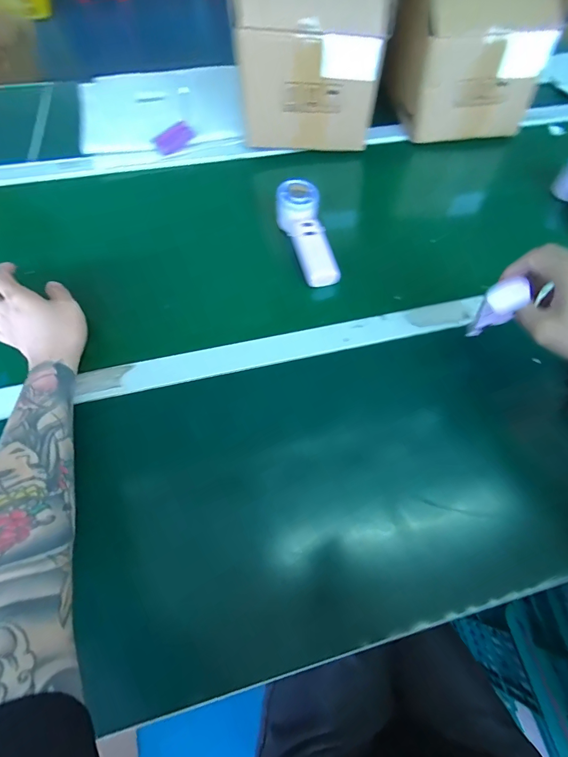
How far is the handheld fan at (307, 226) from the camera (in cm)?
52.5
